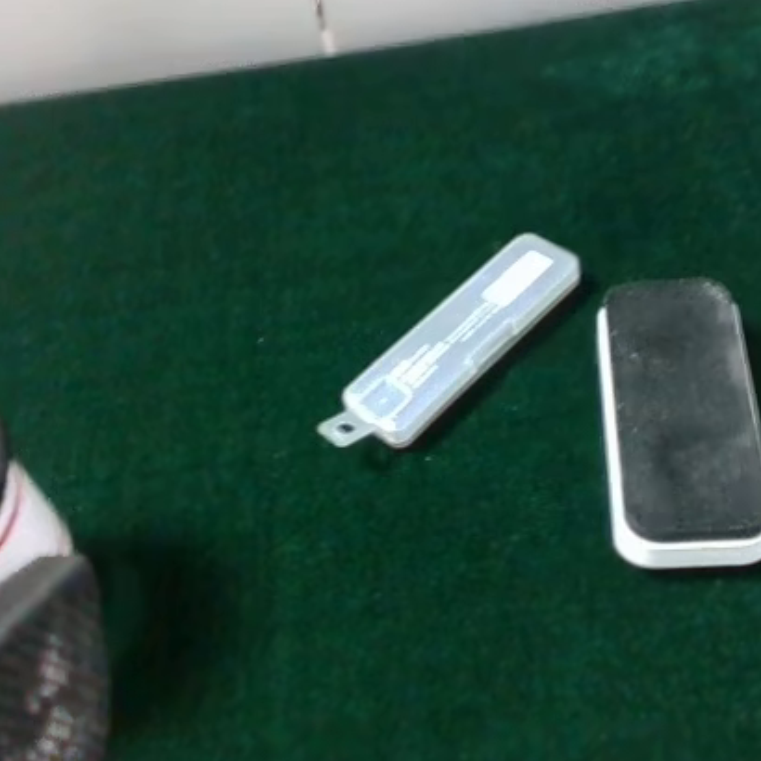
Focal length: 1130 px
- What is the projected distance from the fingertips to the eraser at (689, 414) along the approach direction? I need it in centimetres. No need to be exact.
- 30 cm or so.
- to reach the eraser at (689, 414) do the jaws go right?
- Yep.
